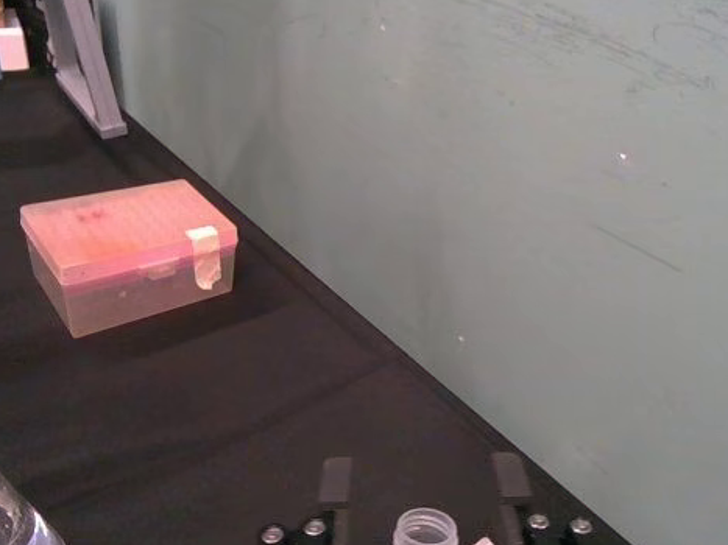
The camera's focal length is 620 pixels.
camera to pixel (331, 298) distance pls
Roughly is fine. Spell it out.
Forty-seven centimetres.
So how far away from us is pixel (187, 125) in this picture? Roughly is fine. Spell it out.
One hundred thirty-seven centimetres.
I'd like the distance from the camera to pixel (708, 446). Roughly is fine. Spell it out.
Sixty-five centimetres.
